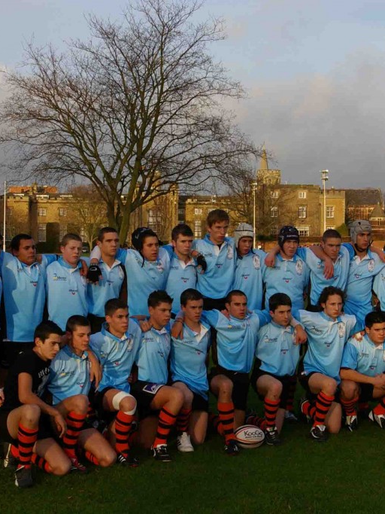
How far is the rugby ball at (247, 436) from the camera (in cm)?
642.2
